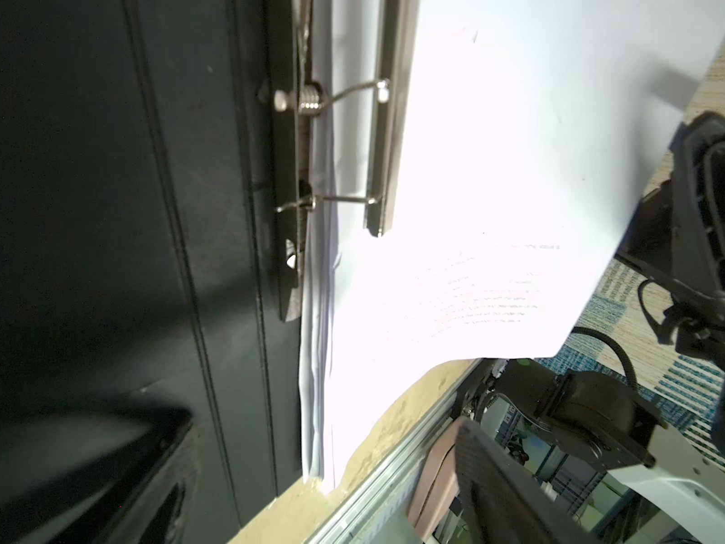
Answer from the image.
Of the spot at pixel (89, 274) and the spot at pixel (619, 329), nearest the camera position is the spot at pixel (89, 274).
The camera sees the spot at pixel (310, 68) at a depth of 7.3 centimeters.
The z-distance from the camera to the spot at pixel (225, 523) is 13.0 centimeters.
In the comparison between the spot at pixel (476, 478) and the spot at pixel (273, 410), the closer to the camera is the spot at pixel (476, 478).
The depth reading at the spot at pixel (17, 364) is 5.7 centimeters.
